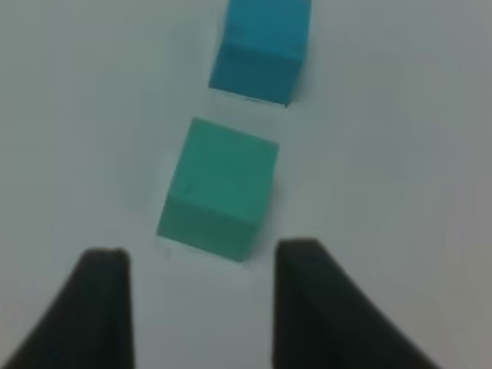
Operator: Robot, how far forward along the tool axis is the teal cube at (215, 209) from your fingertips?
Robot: About 20.6 cm.
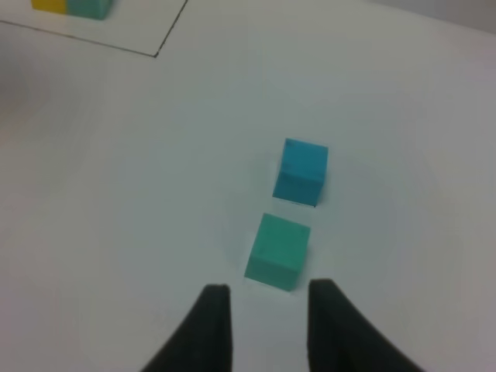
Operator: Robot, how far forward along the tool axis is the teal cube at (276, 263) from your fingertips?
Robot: About 20.6 cm.
